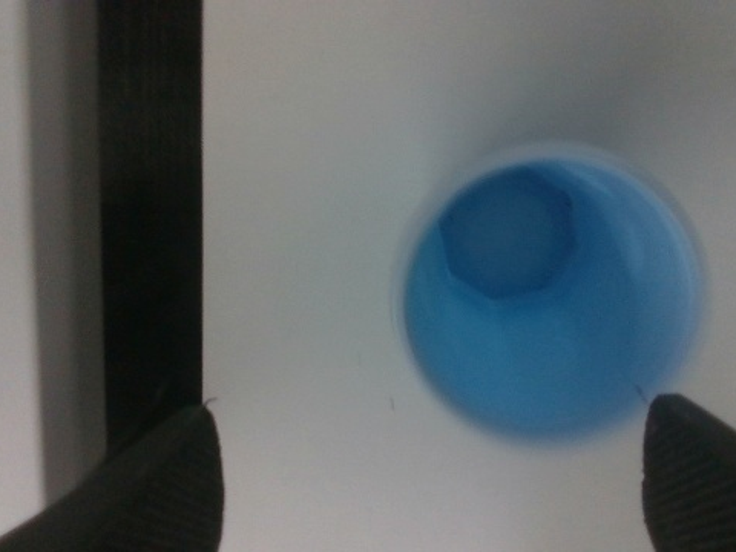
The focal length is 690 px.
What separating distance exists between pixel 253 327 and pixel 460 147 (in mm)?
93

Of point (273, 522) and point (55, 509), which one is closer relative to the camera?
point (55, 509)

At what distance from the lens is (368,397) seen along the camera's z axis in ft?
0.803

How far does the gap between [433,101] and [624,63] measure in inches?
2.43

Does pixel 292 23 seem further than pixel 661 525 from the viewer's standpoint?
Yes

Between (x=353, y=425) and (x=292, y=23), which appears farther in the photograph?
(x=353, y=425)

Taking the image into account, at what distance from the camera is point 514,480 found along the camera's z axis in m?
0.248

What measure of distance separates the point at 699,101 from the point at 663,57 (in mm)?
19

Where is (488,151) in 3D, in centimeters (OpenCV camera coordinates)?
(3.9, -4.1, 22.3)

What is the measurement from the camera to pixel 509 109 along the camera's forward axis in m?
0.220

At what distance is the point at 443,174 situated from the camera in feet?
0.740

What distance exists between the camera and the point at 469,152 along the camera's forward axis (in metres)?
0.224

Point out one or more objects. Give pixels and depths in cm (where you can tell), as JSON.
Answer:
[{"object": "black strip", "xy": [152, 215]}, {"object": "cup", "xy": [554, 292], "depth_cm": 22.3}]

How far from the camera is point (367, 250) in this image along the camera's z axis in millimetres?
233

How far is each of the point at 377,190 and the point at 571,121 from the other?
6.6 cm

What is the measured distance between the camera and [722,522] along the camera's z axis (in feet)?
0.291

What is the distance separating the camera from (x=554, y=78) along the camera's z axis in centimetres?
21.7

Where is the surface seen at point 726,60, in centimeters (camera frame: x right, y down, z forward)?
(11.3, -6.8, 21.4)
